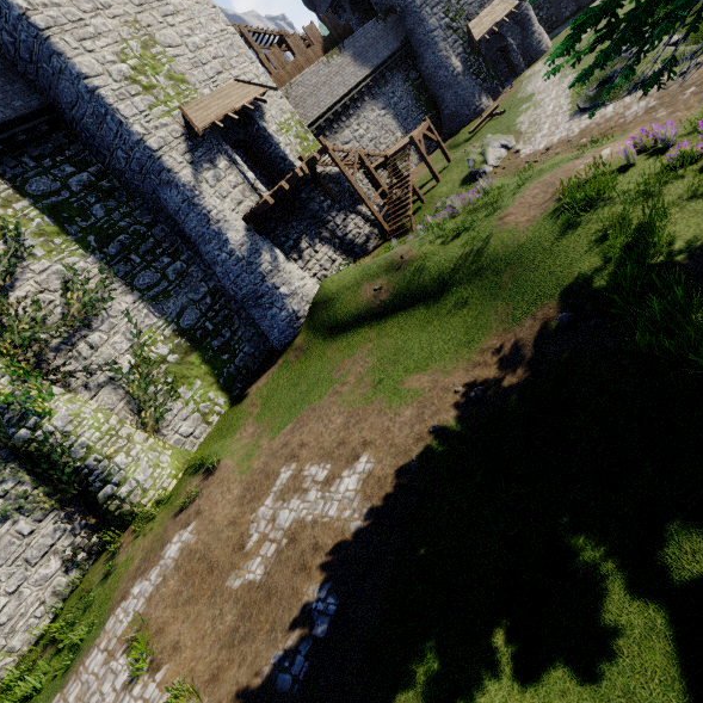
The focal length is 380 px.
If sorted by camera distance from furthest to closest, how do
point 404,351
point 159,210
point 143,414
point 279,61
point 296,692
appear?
1. point 279,61
2. point 159,210
3. point 143,414
4. point 404,351
5. point 296,692

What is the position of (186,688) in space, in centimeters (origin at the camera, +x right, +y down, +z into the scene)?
(-326, 663, 775)

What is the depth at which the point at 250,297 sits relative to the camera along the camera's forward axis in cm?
1826

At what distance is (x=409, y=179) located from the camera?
21.7m

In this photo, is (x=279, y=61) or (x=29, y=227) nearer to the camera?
(x=29, y=227)

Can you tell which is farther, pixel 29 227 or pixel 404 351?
pixel 29 227

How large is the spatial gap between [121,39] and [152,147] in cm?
461

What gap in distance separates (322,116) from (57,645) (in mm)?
29026

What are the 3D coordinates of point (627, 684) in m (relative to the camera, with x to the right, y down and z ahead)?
(2.96, 3.56, 4.22)

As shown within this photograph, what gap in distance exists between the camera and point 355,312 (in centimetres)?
1628

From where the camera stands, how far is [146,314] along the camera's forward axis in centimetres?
1675

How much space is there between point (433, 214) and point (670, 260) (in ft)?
47.8

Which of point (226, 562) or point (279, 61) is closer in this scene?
point (226, 562)

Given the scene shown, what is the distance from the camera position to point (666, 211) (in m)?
7.81

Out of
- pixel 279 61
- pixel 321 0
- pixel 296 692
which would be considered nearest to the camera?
pixel 296 692

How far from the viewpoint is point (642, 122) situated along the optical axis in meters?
12.8

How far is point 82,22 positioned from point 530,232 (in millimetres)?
18383

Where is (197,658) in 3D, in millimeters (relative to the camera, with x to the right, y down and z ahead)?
(-3268, 6488, 8305)

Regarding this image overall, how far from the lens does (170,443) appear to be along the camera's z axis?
54.0 feet

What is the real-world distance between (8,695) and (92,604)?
2368mm

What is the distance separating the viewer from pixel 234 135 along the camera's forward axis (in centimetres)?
1921

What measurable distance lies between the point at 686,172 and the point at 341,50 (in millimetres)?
25648

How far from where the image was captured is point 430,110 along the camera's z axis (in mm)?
31663
